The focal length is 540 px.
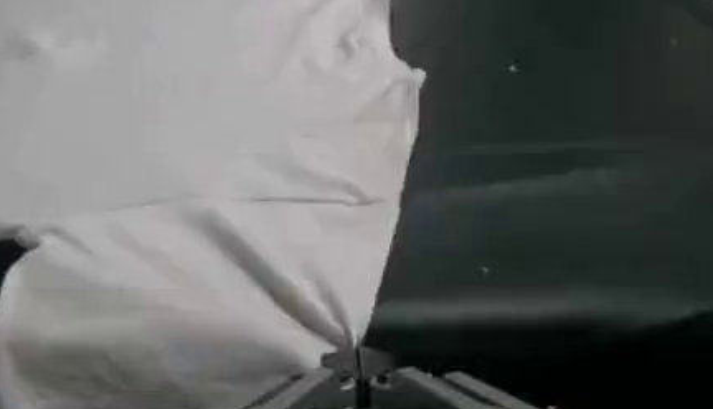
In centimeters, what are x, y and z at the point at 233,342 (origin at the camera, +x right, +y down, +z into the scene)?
(-4.9, 5.5, 21.1)

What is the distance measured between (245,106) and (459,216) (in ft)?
0.571

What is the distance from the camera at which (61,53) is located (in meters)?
0.426

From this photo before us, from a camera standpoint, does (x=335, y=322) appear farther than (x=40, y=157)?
No

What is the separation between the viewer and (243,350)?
21.0cm

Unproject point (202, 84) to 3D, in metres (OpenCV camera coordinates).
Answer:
(-0.117, -0.090, 0.404)

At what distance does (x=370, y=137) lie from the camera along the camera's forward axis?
370 mm

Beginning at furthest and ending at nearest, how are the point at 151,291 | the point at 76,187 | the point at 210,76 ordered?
the point at 210,76 > the point at 76,187 > the point at 151,291

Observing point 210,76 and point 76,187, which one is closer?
point 76,187

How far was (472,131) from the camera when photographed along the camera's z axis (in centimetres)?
38.6

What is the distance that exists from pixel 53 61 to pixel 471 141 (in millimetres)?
328

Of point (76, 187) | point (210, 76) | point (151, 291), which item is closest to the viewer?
point (151, 291)

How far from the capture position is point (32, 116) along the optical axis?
0.363m

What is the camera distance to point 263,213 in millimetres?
266

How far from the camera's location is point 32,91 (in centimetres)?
38.5

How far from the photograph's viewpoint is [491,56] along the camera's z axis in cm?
46.8

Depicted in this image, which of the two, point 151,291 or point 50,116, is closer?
point 151,291

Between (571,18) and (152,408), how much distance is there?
50.4cm

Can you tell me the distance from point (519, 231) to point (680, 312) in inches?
3.56

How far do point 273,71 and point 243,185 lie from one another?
0.138 meters

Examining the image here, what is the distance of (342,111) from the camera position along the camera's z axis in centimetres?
39.1

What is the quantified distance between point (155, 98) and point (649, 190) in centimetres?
34.2

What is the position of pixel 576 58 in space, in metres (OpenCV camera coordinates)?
(0.189, -0.125, 0.476)
